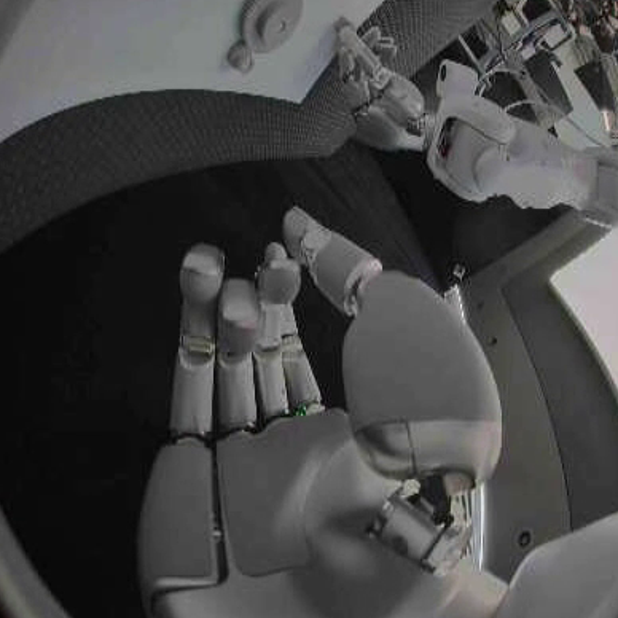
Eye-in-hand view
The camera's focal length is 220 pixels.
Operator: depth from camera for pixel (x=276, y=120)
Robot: About 11.0 inches from the camera.
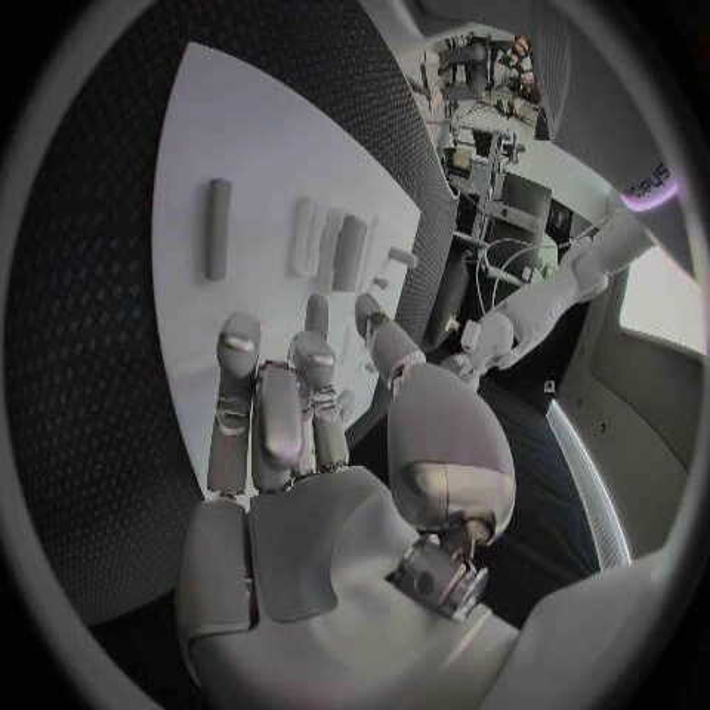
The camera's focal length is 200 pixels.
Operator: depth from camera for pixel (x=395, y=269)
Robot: About 13.0 inches from the camera.
